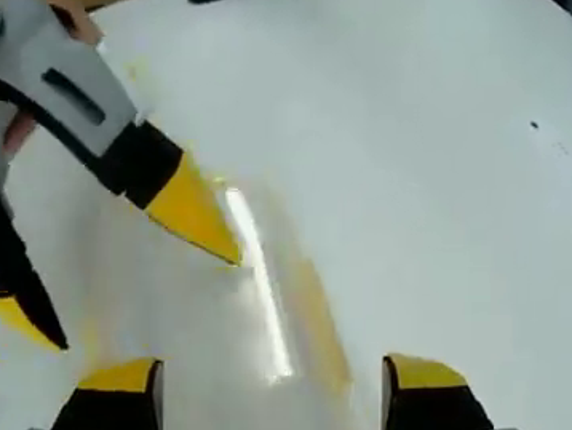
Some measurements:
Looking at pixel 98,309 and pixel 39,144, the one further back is pixel 39,144.
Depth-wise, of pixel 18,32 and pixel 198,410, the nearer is pixel 18,32.
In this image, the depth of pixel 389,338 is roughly 20.4 cm.
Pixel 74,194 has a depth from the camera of 26.3 cm.
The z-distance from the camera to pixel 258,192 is 26.1 cm.
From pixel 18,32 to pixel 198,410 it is 21.4 cm.
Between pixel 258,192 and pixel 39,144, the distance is 26.4 cm.
